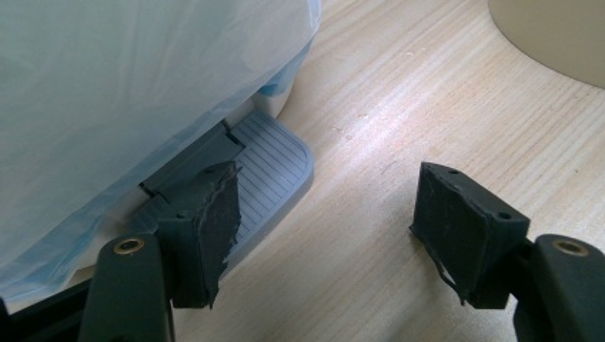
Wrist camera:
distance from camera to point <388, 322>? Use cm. 9.2 cm
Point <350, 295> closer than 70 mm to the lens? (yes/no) no
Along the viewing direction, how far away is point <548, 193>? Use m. 0.103 m
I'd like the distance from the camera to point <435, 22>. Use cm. 16.0 cm
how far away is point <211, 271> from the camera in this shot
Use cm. 7.4 cm
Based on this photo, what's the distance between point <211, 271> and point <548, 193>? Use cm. 11.0 cm
